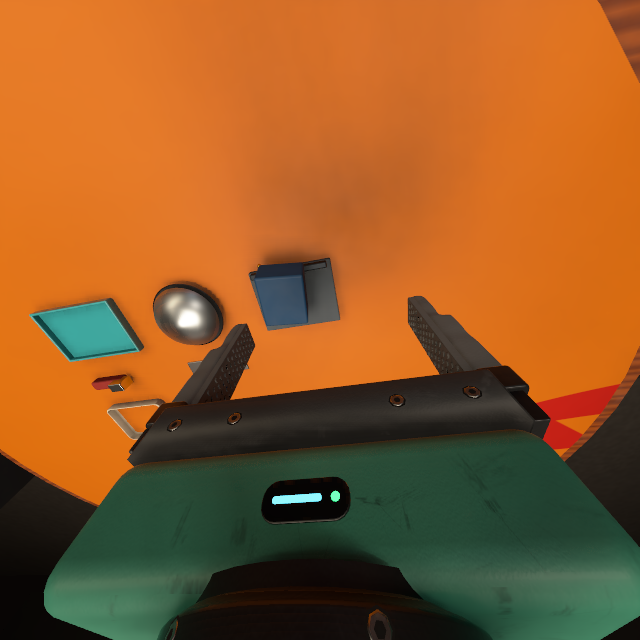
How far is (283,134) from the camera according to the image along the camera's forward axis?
0.243m

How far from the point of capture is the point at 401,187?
0.860 feet

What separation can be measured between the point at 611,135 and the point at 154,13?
0.447m

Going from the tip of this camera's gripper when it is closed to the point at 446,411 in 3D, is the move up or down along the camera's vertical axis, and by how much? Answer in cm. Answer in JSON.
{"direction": "down", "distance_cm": 2.2}

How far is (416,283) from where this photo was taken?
1.033ft

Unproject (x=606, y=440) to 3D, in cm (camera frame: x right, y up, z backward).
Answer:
(188.7, -79.4, -154.0)

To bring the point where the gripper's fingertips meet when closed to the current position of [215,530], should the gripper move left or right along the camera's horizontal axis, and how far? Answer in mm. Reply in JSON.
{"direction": "left", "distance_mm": 26}

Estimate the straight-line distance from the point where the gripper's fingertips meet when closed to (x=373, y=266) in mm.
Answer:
171

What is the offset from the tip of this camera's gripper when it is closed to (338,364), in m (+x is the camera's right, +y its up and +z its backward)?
(0.026, -0.071, -0.220)

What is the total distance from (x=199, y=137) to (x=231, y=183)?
49mm

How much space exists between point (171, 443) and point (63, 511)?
375.7 centimetres

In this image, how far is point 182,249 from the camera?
0.993 ft

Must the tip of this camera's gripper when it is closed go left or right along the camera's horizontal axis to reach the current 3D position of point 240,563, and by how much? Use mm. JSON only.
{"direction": "left", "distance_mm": 19}

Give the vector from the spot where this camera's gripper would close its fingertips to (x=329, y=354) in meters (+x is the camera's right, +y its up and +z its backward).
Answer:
(0.011, -0.053, -0.211)

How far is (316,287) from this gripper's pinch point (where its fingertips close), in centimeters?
15.6

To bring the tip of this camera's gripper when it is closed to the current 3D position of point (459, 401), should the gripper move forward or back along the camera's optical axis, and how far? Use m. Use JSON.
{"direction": "back", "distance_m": 0.101}

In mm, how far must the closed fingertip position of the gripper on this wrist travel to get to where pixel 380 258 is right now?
174

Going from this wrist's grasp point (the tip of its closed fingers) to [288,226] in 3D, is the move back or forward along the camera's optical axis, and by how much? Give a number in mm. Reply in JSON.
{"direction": "forward", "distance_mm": 121}

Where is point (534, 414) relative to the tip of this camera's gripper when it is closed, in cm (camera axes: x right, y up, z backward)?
(6.0, -2.6, 9.4)

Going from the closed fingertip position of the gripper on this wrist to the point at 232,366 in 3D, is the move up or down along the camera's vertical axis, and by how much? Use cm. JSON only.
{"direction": "down", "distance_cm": 2.5}
